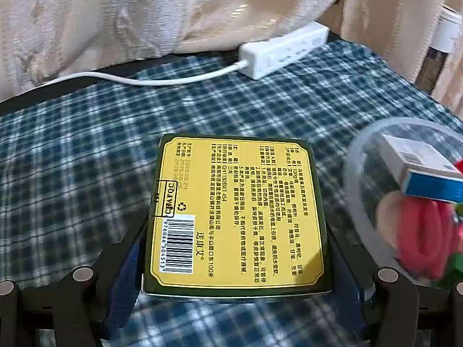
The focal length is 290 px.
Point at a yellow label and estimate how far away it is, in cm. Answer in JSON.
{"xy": [237, 220], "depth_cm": 9.8}
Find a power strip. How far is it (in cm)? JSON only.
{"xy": [265, 57], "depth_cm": 37.7}
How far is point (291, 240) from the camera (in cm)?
9.6
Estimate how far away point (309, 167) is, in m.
0.114
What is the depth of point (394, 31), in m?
0.504
